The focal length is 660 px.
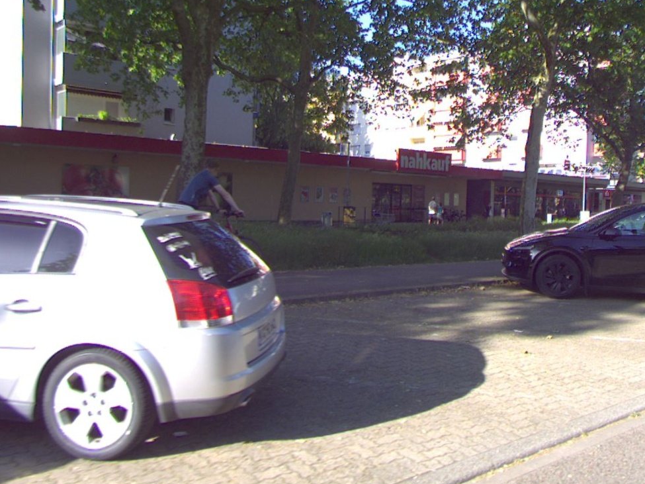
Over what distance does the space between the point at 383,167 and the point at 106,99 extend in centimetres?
1580

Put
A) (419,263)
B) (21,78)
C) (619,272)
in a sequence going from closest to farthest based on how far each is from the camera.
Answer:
1. (619,272)
2. (419,263)
3. (21,78)

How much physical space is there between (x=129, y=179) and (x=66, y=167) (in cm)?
285

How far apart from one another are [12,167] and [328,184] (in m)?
16.9

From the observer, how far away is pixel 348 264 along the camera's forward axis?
42.4ft

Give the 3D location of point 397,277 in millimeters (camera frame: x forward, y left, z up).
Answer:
(11170, -1284, -585)

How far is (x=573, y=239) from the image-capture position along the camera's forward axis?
10.5m

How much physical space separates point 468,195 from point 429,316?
43.1 meters

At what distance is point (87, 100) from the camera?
31.6 meters

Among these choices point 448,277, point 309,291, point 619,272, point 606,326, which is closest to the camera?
point 606,326

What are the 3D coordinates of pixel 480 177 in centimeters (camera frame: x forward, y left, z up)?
(4919, -1208, 475)

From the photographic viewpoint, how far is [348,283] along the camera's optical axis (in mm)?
10287

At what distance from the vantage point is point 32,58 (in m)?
29.8

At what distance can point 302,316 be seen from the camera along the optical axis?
8.09 meters

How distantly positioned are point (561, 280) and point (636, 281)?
46.8 inches

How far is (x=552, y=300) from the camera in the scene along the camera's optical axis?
394 inches

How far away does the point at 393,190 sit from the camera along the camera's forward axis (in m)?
44.9

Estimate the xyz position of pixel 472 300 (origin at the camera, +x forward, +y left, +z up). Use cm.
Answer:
(976, -224, -84)

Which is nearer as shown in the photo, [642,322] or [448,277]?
[642,322]

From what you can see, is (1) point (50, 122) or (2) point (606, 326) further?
(1) point (50, 122)

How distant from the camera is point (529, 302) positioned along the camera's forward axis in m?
9.74

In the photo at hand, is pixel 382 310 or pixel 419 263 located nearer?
pixel 382 310

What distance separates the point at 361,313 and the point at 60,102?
26436mm
